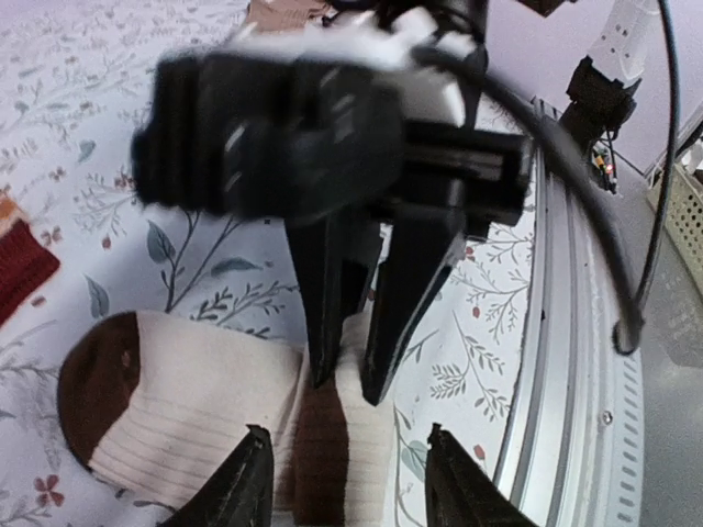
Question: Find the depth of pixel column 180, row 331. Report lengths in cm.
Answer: 15.1cm

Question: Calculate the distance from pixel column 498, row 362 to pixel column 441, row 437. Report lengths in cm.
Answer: 13.5cm

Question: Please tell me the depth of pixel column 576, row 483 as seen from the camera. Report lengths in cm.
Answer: 16.2cm

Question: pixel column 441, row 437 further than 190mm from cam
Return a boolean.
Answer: false

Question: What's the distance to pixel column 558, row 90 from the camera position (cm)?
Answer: 58.8cm

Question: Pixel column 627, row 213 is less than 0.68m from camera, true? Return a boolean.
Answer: true

